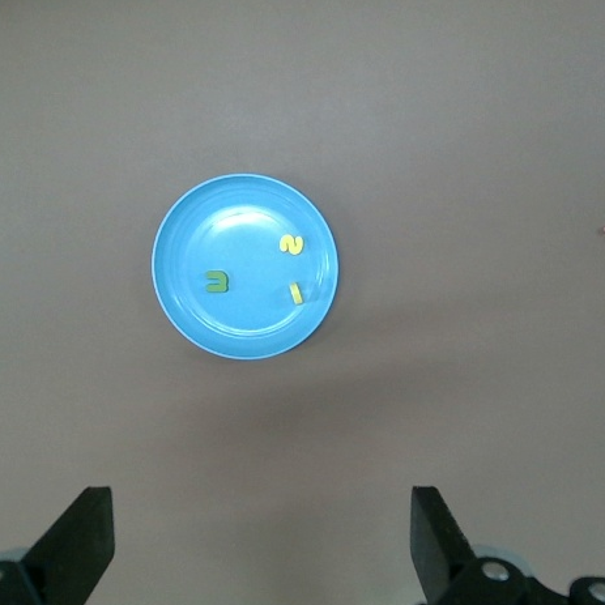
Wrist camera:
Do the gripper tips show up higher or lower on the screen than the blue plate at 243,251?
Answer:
Lower.
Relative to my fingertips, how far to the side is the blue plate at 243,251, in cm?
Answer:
4.7 cm left.
